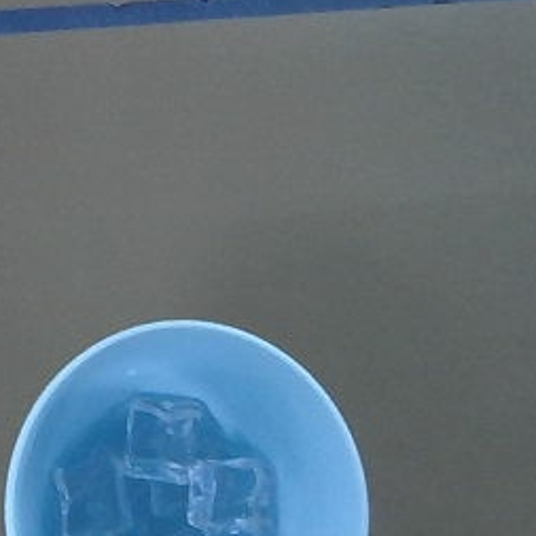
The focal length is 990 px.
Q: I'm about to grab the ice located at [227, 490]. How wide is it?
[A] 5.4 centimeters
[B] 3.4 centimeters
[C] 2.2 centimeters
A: C
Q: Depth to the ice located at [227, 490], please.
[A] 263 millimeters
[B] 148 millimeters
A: A
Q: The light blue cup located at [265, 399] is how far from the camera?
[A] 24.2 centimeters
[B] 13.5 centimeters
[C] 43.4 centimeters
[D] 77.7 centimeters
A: A
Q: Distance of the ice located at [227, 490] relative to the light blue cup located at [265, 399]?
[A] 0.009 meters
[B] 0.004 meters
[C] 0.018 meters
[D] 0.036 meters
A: D
